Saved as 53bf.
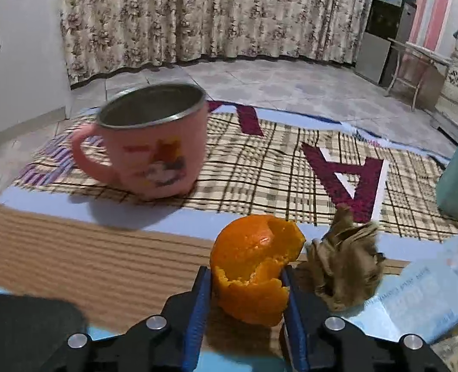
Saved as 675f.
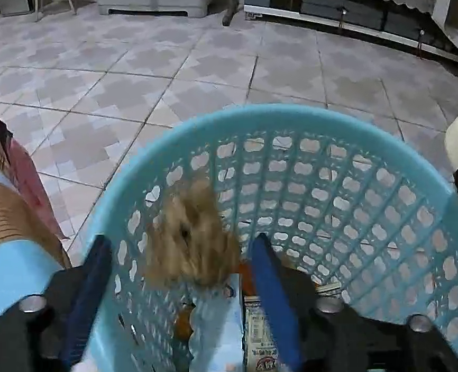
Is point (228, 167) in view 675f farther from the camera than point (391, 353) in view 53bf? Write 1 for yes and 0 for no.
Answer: 1
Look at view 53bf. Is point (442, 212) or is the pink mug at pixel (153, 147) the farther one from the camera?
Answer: point (442, 212)
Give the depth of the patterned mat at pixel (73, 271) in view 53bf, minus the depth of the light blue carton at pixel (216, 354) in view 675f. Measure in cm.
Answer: -14.6 cm
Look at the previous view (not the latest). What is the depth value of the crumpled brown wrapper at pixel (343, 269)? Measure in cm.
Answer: ~11.6 cm
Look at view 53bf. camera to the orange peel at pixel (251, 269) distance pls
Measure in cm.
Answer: ~10.9 cm
